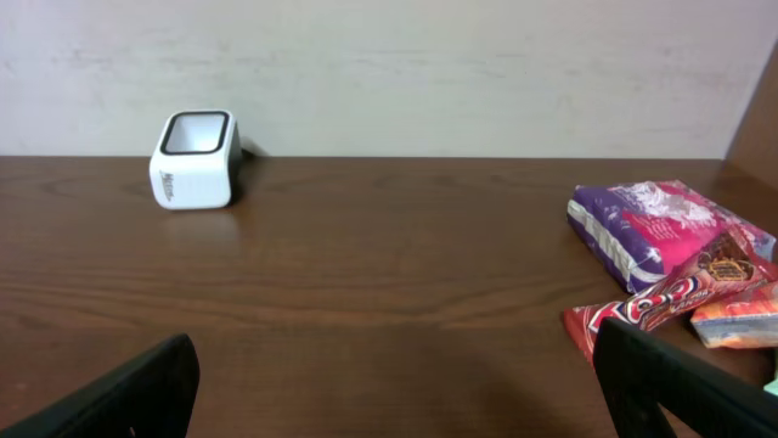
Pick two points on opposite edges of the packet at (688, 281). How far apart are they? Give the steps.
Real size ~ 16.8 cm
Opposite edges: (570, 335), (753, 252)
Size in the image = sqrt((753 - 570)**2 + (335 - 252)**2) = 201 px
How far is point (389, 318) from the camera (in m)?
0.332
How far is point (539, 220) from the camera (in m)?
0.467
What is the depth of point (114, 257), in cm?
39.7
